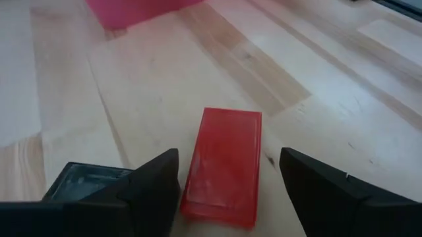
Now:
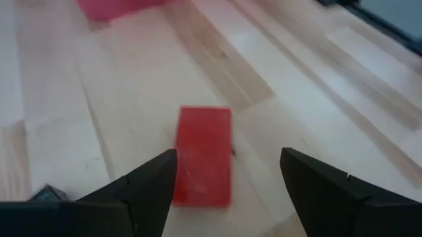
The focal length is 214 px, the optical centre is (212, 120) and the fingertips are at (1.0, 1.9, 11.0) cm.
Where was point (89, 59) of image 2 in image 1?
[106, 67]
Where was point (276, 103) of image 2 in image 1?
[314, 104]
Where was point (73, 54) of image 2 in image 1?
[90, 64]
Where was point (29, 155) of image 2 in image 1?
[45, 170]
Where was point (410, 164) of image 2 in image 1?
out of view
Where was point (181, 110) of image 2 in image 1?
[204, 112]
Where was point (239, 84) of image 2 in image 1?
[269, 86]
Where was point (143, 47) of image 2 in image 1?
[161, 52]
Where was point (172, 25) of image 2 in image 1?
[191, 29]
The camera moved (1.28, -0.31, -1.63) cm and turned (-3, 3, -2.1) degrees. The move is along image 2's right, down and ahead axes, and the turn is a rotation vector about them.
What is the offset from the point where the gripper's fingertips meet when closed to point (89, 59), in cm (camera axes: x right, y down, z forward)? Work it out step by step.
Match in image 1: (106, 67)
Lens distortion: small
With the camera's turn undone = (106, 67) rotated by (3, -3, 2.1) degrees = (92, 49)
Parallax in y = 49 - 59 = -10 px
Pixels from centre = 49 - 120 = -71 px
Depth = (focal length × move down - pixels from centre × move ahead) / parallax = (214 × (-0.31) - (-71) × (-1.63)) / (-10) = (-66.34 - 115.73) / (-10) = -182.07 / (-10) = 18.2 cm
Right of the camera = (x - centre x) × depth / focal length = (89 - 212) × 18.2 / 214 = -10.5 cm
Down from the camera = (y - centre y) × depth / focal length = (59 - 120) × 18.2 / 214 = -5.2 cm
From the fingertips = (right, down, depth) - fingertips = (-10.5, -5.2, 18.2) - (1.0, 1.9, 11.0) = (-11.5, -7.1, 7.2) cm
Is that point where the fingertips would close? no
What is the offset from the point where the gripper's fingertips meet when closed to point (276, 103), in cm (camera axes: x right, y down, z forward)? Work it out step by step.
Match in image 1: (314, 104)
Lens distortion: small
With the camera's turn undone = (314, 104) rotated by (3, -3, 2.1) degrees = (302, 97)
Parallax in x = 302 - 276 = 26 px
Pixels from centre = 302 - 212 = 90 px
Depth = (focal length × move right - pixels from centre × move ahead) / parallax = (214 × 1.28 - 90 × (-1.63)) / 26 = (273.92 - (-146.7)) / 26 = 420.62 / 26 = 16.2 cm
Right of the camera = (x - centre x) × depth / focal length = (276 - 212) × 16.2 / 214 = 4.8 cm
Down from the camera = (y - centre y) × depth / focal length = (103 - 120) × 16.2 / 214 = -1.3 cm
From the fingertips = (right, down, depth) - fingertips = (4.8, -1.3, 16.2) - (1.0, 1.9, 11.0) = (3.8, -3.2, 5.2) cm
Is that point where the fingertips would close? no
